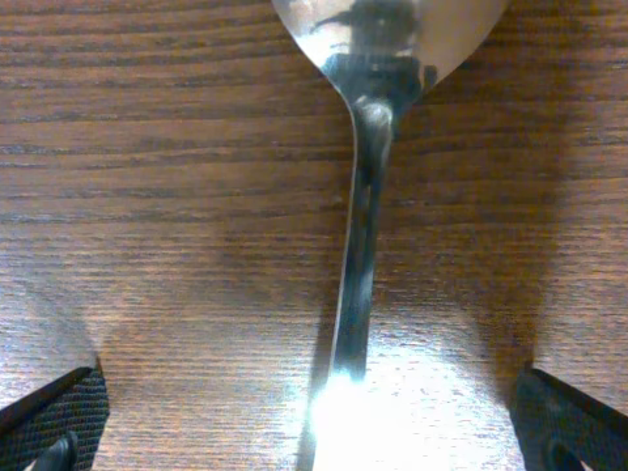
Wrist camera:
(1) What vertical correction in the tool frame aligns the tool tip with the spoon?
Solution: You need 7.0 cm up.
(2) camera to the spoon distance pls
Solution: Looks like 6.4 cm.
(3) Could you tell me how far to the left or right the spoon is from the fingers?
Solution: 1.3 cm to the right, roughly.
